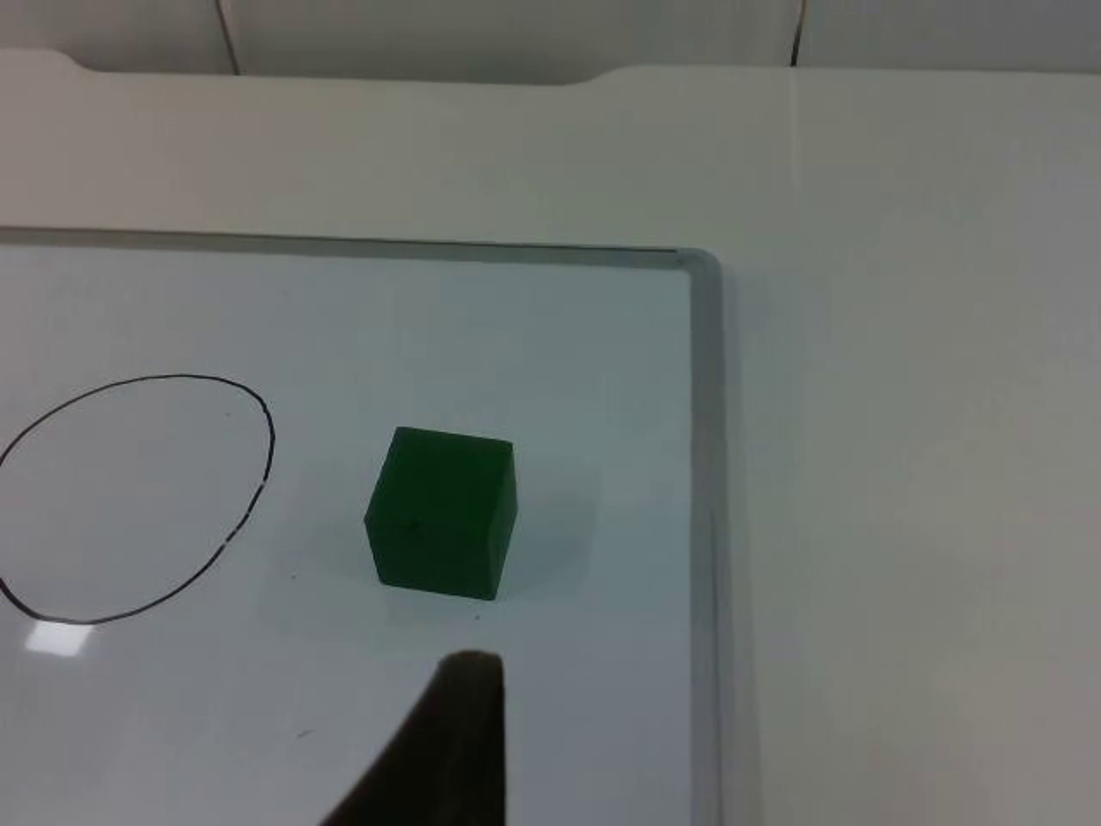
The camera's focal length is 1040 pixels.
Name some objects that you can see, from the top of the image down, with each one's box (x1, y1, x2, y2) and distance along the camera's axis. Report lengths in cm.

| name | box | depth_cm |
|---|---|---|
| whiteboard | [0, 243, 716, 826] | 40.7 |
| green cube | [365, 427, 518, 601] | 39.8 |

